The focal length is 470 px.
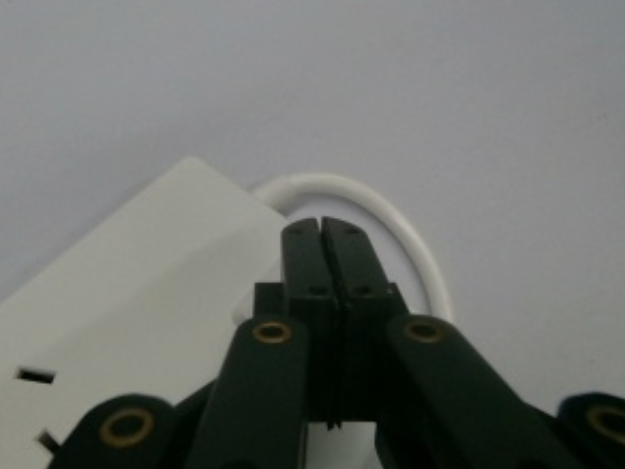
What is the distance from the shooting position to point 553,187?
193 mm

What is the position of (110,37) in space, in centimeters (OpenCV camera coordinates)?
(-8.8, -8.6, 19.4)

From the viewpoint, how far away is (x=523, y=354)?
5.88 inches

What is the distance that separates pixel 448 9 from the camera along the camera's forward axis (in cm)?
25.4

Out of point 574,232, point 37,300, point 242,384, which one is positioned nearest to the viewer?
point 242,384

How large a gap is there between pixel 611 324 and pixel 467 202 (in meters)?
0.061

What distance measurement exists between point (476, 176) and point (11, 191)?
16.9 cm

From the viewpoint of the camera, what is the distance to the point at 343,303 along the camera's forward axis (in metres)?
0.080

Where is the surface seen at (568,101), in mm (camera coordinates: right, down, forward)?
(119, -62, 227)

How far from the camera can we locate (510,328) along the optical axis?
0.504ft

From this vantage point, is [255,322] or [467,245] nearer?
[255,322]

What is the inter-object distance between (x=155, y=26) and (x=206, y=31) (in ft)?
0.076

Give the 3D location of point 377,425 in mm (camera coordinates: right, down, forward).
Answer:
(11, 32, 80)

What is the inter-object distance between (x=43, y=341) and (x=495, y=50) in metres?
0.238

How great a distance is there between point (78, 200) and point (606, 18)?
299mm

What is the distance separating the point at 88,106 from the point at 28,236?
2.38 inches

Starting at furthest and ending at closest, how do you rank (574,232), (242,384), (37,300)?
(574,232), (37,300), (242,384)

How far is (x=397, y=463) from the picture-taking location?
0.234ft

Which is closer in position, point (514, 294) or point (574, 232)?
point (514, 294)

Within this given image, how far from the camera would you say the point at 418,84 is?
0.701ft

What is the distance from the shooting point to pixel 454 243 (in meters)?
0.168

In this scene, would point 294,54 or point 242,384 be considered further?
point 294,54

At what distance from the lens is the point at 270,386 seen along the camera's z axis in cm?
6.0
